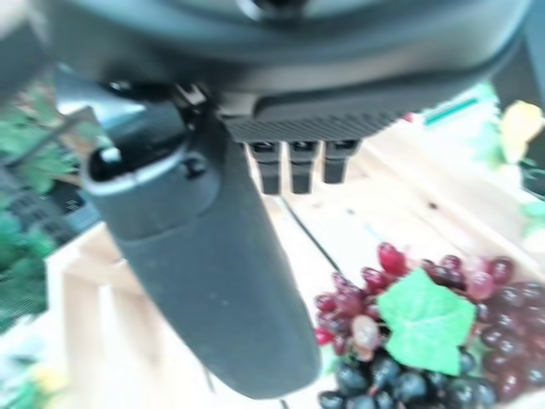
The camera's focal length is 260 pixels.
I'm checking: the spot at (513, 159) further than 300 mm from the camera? No
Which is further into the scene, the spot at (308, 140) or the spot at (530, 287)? spot at (530, 287)
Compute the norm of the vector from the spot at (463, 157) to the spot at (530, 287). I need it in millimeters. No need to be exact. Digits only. 112
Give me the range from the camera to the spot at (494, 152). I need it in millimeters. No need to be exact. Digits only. 160
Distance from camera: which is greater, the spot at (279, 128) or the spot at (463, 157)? spot at (463, 157)
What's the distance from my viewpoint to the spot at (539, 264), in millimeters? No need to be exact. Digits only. 171
